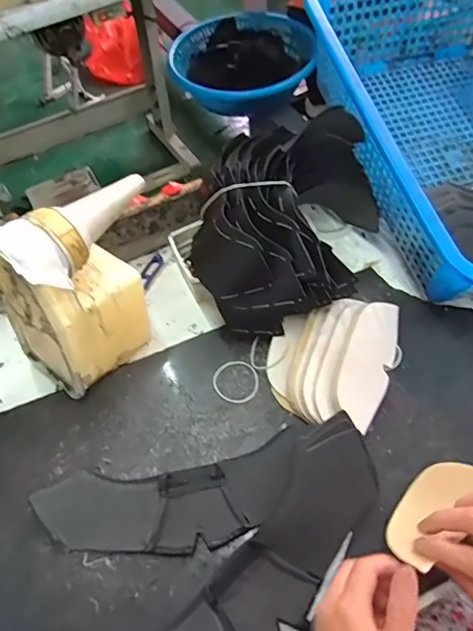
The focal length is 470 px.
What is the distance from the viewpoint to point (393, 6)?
683mm

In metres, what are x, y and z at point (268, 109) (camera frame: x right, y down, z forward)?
(0.113, -0.733, 1.666)

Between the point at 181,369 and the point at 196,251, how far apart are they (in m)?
0.143

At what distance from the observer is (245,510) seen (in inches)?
18.27

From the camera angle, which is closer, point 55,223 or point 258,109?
point 55,223

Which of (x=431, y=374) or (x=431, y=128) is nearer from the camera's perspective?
(x=431, y=374)

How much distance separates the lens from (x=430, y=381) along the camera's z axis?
0.532 meters

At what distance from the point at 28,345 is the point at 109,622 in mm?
315

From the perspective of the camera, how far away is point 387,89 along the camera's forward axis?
0.730 metres

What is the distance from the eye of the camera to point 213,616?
38.9 cm

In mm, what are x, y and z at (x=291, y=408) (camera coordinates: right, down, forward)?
(61, 103, 519)

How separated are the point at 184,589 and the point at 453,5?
85.4 centimetres

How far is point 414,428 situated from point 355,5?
0.582 meters

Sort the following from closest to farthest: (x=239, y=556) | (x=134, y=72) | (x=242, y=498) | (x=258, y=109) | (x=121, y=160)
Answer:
(x=239, y=556), (x=242, y=498), (x=258, y=109), (x=121, y=160), (x=134, y=72)

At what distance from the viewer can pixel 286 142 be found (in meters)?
0.569

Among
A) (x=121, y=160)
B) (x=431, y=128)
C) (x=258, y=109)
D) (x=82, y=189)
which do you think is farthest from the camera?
(x=121, y=160)

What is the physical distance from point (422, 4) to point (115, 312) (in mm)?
638

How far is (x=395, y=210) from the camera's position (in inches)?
22.24

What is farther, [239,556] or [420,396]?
[420,396]

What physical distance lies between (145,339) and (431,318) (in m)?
0.358

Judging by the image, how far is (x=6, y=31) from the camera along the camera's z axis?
120.3 centimetres

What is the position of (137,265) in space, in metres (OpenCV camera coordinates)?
(-0.144, -0.073, 0.682)

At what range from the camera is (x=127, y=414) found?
1.759 feet
